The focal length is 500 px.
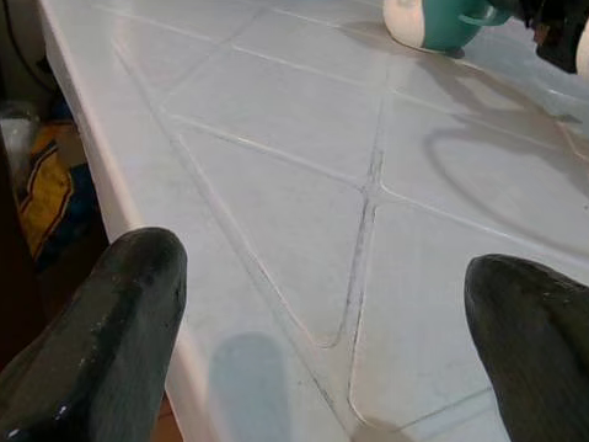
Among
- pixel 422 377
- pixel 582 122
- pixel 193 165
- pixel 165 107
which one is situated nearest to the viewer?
pixel 422 377

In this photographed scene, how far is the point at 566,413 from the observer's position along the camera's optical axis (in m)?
0.067

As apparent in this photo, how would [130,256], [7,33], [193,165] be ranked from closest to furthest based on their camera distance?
[130,256], [193,165], [7,33]

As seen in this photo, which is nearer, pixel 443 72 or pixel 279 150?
pixel 279 150

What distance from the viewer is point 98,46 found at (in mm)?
291

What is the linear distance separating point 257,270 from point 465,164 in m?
0.133

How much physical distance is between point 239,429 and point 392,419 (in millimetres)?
39

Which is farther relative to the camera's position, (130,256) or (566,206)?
(566,206)

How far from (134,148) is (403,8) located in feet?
0.802

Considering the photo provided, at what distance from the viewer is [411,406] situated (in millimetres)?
131

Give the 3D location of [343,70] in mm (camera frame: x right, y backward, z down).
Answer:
(31, -317, -95)

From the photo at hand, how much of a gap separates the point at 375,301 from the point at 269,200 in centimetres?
6.0

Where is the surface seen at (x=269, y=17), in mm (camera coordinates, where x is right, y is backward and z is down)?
(-18, -385, -155)

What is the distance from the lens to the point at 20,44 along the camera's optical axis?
2.958 feet

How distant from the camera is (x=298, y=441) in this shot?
11.8 centimetres

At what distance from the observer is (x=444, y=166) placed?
0.238 metres

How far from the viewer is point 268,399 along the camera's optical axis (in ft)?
0.411

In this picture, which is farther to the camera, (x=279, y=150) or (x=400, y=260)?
(x=279, y=150)

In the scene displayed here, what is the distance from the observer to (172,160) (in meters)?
0.205

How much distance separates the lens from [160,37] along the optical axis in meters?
0.315

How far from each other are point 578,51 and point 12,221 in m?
0.492

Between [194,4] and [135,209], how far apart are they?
0.264m

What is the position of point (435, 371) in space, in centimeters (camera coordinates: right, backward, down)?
(4.0, -14.1, 4.3)
